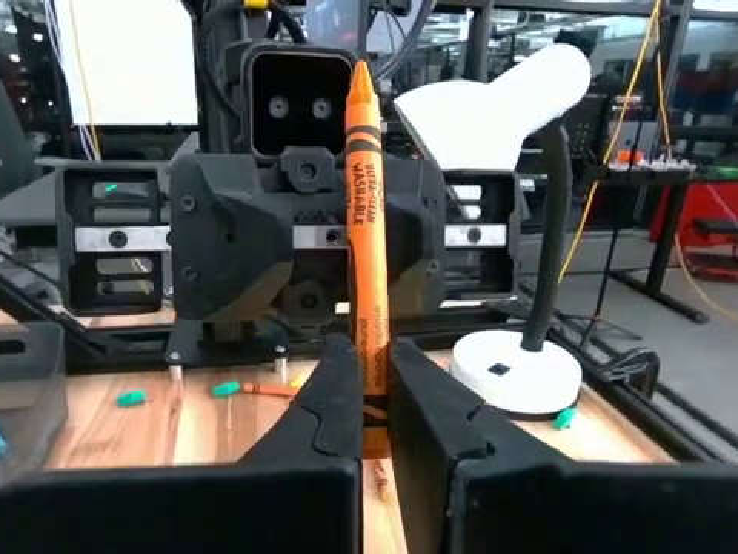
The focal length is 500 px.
Is the spot at (646, 336) less than 10 feet out from the lens?
a. No b. Yes
b.
How far away does the orange crayon at (363, 216) sit from the point where this was shot?
a. 0.5 feet b. 0.4 feet
b.
In this picture, how far from the camera is the spot at (646, 296)?
a. 9.9 feet b. 6.5 feet
a.
